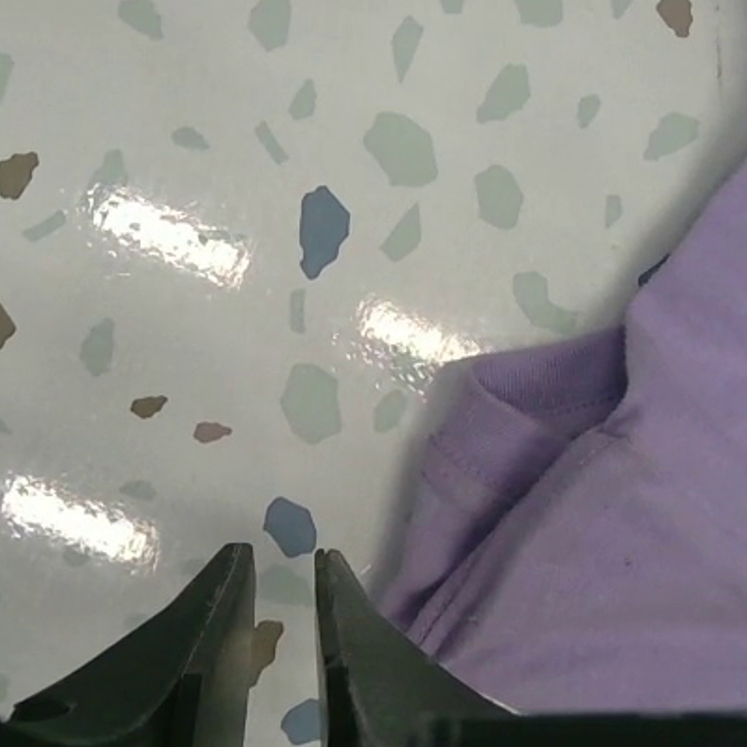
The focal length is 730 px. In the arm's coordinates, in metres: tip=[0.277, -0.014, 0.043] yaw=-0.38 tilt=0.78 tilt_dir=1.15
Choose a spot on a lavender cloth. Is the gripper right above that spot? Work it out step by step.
Lavender cloth: pixel (661, 519)
Spot straight below the gripper: (282, 531)
Offset right in the image: about 0.094 m
Offset up in the image: about 0.004 m
Image right, in the arm's axes = (cos(yaw), sin(yaw)) = (cos(-0.38), sin(-0.38)) = (0.929, -0.371)
Image up, in the arm's axes = (-sin(yaw), cos(yaw)) = (0.371, 0.929)
Move = offset right * image right + offset up * image up = 0.094 * (0.929, -0.371) + 0.004 * (0.371, 0.929) = (0.089, -0.031) m
New position = tip + move = (0.277, -0.014) + (0.089, -0.031) = (0.366, -0.045) m
Length of the move = sqrt(0.089^2 + (-0.031)^2) = 0.094 m
Lined up (within 0.02 m)? 0.094 >= 0.02, so no
